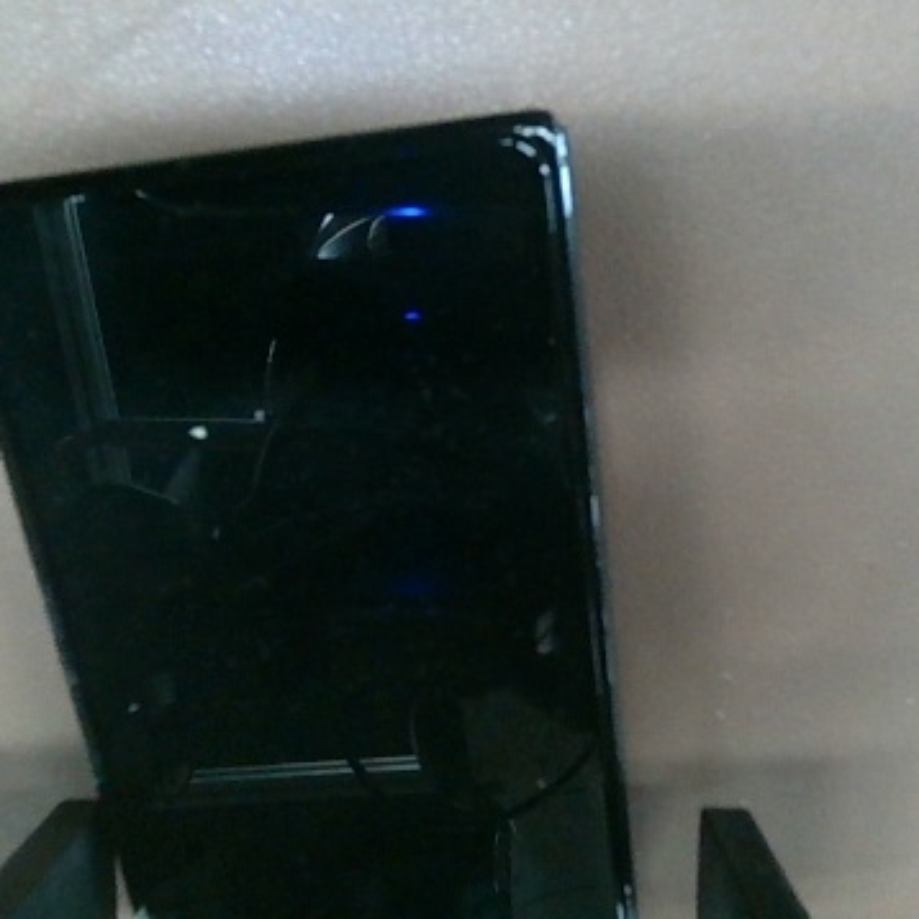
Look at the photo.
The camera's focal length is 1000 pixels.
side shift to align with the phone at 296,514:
1.2 centimeters left.
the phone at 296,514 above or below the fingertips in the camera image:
Above.
